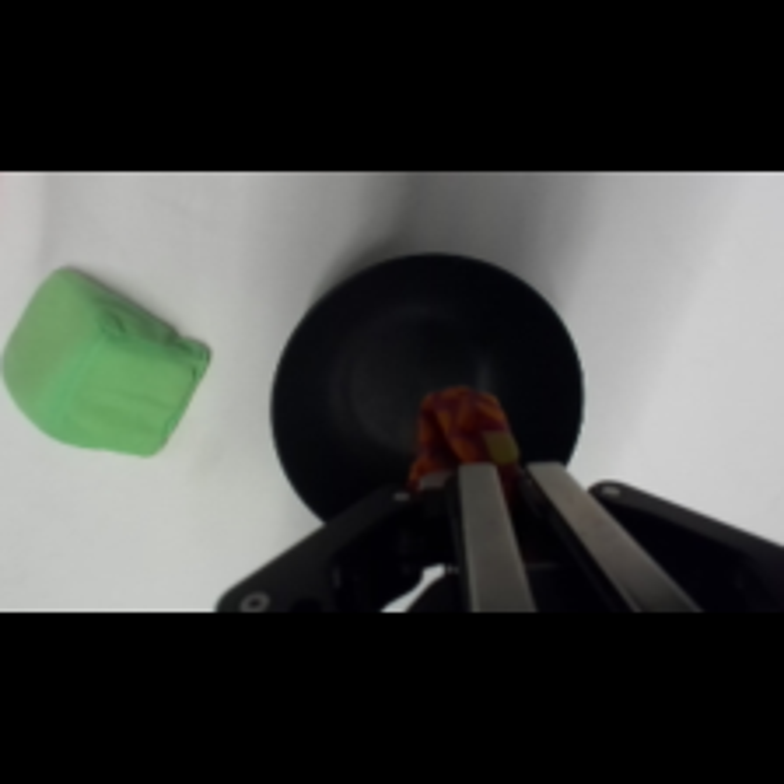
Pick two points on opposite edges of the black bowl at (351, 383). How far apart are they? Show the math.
Real span ≈ 16.1 cm
Opposite edges: (275, 410), (568, 341)
Span in the image = √((568 − 275)² + (410 − 341)²) = 301 px
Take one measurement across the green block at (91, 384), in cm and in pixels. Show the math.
Real span ≈ 8.5 cm
Opposite edges: (59, 440), (135, 310)
Span in the image = √((135 − 59)² + (440 − 310)²) = 151 px
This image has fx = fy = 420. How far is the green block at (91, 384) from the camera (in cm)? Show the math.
Depth = focal length × real span / span in the image = 420 × 8.5 / 151 = 23.6 cm
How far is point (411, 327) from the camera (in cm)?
27.6
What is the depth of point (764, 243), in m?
0.289
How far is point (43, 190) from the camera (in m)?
0.239
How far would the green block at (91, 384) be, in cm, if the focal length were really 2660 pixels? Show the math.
Depth = focal length × real span / span in the image = 2660 × 8.5 / 151 = 149.7 cm
